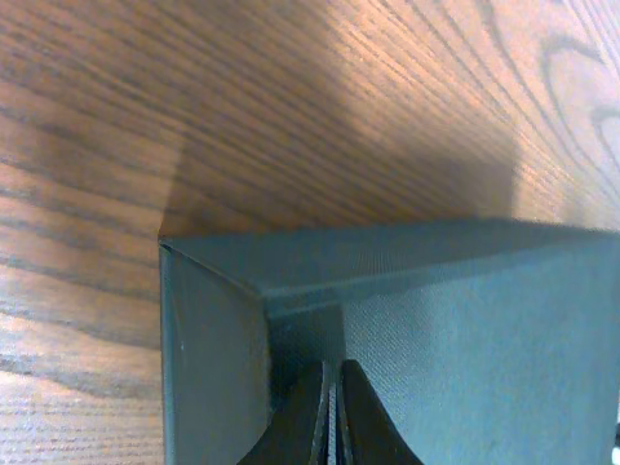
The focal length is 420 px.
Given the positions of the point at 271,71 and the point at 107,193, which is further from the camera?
the point at 271,71

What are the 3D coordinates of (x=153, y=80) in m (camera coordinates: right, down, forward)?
(-0.053, -0.052, 0.144)

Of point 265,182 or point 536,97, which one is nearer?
point 265,182

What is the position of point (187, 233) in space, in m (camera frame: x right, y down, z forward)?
(-0.046, 0.000, 0.160)

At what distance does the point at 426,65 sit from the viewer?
0.217 m

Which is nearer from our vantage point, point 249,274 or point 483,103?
point 249,274

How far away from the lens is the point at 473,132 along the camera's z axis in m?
0.248

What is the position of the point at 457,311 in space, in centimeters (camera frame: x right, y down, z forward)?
(4.7, 2.5, 13.1)

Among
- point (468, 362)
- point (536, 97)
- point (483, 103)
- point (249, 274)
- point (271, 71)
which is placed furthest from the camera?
point (536, 97)

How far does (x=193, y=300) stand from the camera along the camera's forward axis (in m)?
0.131

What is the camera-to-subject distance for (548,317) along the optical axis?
167mm

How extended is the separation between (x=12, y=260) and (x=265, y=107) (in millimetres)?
101

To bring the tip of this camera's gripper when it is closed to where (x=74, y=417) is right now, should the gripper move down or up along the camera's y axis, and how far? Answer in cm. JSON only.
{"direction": "down", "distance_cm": 3.0}

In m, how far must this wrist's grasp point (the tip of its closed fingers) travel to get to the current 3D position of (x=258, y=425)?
0.020

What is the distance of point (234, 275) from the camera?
0.364 ft

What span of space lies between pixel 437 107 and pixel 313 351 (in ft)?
0.570

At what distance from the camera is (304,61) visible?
176 mm

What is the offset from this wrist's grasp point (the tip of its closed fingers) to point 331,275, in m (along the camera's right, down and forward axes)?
(0.002, -0.022, 0.015)

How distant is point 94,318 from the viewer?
0.146 meters

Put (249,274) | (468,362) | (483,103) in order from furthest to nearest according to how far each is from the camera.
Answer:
1. (483,103)
2. (468,362)
3. (249,274)

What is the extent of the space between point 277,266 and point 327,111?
0.093 meters

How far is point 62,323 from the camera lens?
141 mm

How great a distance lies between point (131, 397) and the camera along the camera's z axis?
0.158 m

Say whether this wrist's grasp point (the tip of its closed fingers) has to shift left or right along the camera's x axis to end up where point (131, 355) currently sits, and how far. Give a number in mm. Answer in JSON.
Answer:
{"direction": "left", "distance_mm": 69}

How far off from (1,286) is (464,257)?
0.145 metres

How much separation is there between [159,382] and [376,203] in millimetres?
127

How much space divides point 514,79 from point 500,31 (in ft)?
0.107
